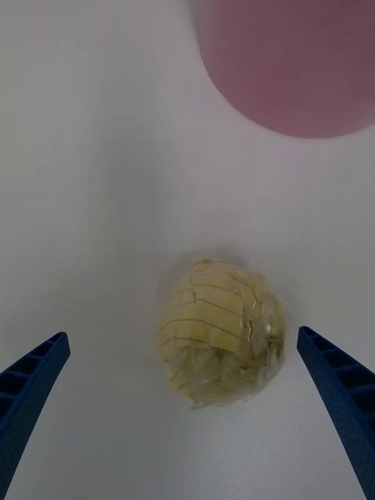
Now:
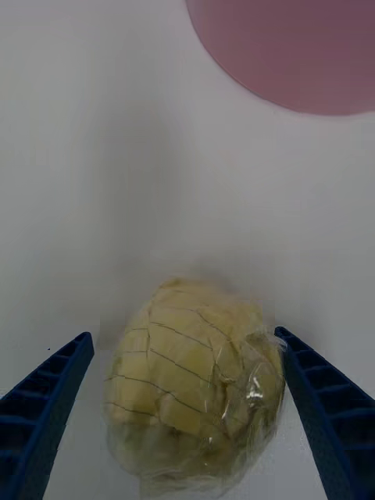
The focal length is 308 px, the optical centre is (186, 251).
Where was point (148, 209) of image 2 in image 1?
[173, 210]
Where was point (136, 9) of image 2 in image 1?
[162, 58]
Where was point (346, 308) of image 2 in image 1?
[326, 287]
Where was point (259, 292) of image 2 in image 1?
[259, 274]
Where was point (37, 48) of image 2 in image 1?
[86, 86]
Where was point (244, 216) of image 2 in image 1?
[247, 216]
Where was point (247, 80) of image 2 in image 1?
[248, 112]
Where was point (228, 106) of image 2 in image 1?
[234, 132]
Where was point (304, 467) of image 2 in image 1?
[295, 408]
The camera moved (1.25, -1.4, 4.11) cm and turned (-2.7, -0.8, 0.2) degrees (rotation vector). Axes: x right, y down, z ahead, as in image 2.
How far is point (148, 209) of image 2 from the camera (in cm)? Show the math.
Same point in image 1: (173, 210)
Lens distortion: small
Without the rotation = (173, 210) rotated by (2.7, 0.8, -0.2) degrees = (177, 195)
Disparity in x = 177 − 148 = 29 px
Pixels from centre = 177 − 186 = -9 px
Depth = (focal length × move right − pixels from centre × move ahead) ÷ disparity = (308 × 1.25 − (-9) × 4.11) ÷ 29 = (385 − (-36.99)) ÷ 29 = 421.99 ÷ 29 = 14.6 cm
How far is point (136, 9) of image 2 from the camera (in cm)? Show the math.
Same point in image 1: (162, 58)
Lens distortion: small
Without the rotation = (162, 58) rotated by (2.7, 0.8, -0.2) degrees = (165, 37)
Disparity in x = 165 − 136 = 29 px
Pixels from centre = 165 − 186 = -21 px
Depth = (focal length × move right − pixels from centre × move ahead) ÷ disparity = (308 × 1.25 − (-21) × 4.11) ÷ 29 = (385 − (-86.31)) ÷ 29 = 471.31 ÷ 29 = 16.3 cm
